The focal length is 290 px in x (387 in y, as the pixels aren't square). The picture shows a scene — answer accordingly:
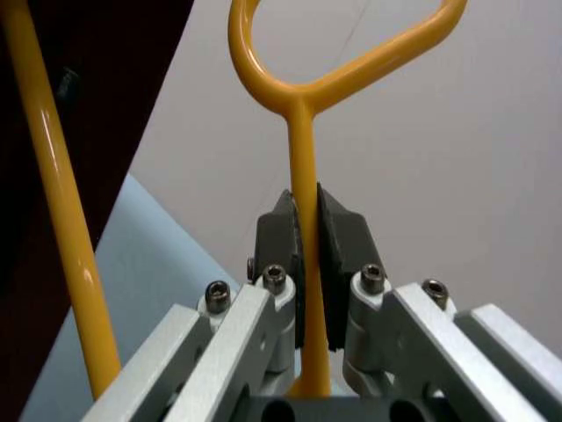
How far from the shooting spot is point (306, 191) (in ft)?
0.407

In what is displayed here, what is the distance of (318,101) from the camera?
12.8 cm

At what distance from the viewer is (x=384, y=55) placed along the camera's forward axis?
12.8 centimetres

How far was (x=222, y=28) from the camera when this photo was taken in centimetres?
63.4

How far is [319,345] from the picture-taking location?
120 millimetres

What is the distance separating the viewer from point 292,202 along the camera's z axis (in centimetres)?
12.4

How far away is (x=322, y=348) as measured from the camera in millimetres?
121

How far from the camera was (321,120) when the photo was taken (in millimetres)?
603

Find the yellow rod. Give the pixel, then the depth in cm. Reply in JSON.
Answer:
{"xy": [303, 212], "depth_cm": 12.3}
